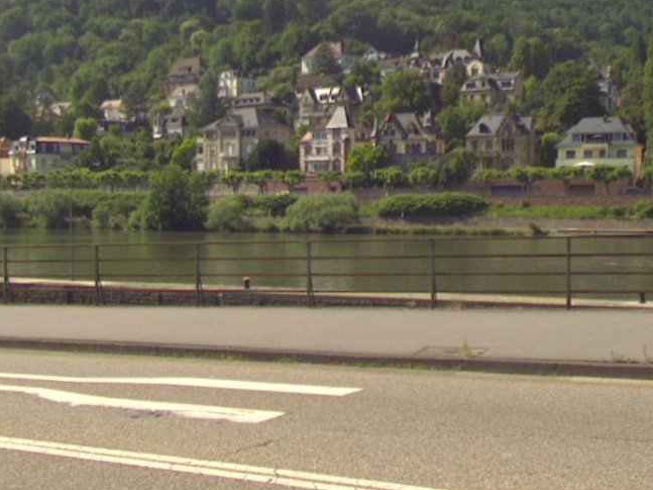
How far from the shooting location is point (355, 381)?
10.7 metres

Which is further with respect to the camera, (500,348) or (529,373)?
(500,348)

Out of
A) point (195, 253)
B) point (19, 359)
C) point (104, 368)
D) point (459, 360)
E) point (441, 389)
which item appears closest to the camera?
point (441, 389)

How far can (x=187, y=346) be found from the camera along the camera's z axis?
13.0 metres

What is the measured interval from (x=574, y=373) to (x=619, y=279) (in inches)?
165

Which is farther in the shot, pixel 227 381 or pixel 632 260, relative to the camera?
pixel 632 260

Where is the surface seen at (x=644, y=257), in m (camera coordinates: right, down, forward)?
(4.37, 0.15, 14.05)

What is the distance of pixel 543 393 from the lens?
9.70 metres

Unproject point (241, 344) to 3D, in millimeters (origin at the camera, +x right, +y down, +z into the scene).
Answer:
(-1106, 1232, 13006)

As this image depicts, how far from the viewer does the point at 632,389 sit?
10055mm

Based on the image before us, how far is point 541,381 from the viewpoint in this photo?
10.5m

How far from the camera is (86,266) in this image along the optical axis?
1734cm

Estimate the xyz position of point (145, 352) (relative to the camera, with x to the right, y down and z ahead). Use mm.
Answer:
(-2310, 1327, 12816)

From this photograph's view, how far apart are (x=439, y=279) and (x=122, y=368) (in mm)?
5184

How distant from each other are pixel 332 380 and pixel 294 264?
5318 millimetres

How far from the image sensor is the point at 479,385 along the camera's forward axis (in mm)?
10338

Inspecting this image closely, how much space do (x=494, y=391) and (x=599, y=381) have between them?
118 centimetres

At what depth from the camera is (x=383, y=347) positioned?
1236 cm

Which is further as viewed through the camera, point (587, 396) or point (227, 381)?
point (227, 381)

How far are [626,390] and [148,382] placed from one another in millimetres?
4965

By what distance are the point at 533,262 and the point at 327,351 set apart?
4026mm

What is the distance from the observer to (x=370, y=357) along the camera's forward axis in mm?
11653

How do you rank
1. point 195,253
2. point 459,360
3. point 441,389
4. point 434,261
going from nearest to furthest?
point 441,389
point 459,360
point 434,261
point 195,253
